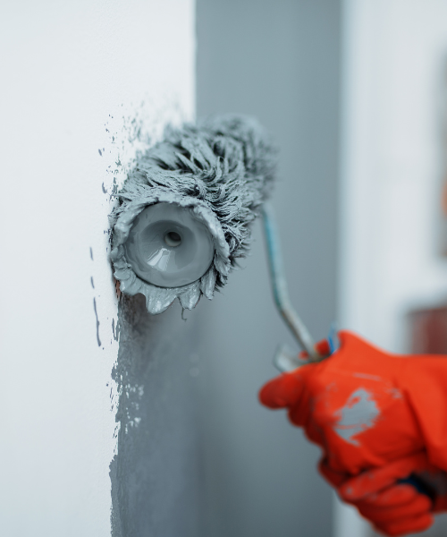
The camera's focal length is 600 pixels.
Seen from the camera, the paint roller seen at [201, 220] lies at a depth of 348 millimetres.
